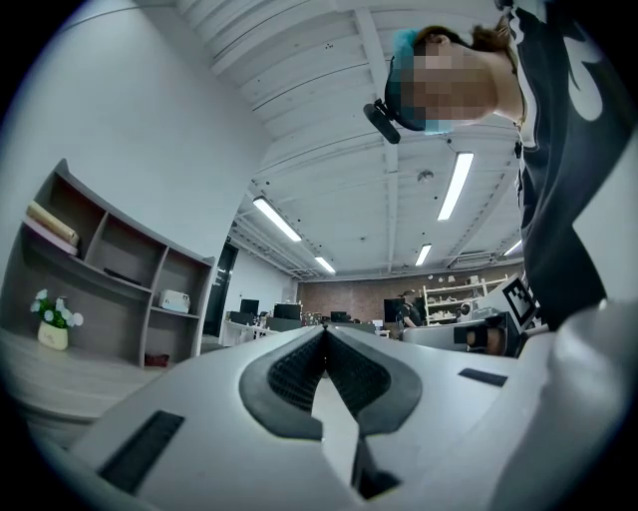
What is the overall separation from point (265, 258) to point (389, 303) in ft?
13.199

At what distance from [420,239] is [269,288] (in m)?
4.604

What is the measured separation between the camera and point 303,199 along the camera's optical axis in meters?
2.480

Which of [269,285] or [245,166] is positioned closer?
[245,166]

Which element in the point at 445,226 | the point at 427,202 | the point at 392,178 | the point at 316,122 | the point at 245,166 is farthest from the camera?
the point at 445,226

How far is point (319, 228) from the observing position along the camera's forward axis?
10.629 feet

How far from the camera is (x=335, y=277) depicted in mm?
5147

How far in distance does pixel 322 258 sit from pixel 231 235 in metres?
2.378

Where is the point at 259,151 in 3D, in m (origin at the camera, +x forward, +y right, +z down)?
(1.310, -0.646, -1.063)

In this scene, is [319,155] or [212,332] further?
[212,332]

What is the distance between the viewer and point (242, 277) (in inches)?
152.68

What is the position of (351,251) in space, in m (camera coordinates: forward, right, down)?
(4.147, 0.814, -0.083)

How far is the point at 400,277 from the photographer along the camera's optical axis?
4698 millimetres

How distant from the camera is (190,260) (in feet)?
2.160

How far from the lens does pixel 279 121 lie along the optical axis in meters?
1.330

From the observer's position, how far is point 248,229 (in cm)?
307.1

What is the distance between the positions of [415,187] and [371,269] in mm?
3298
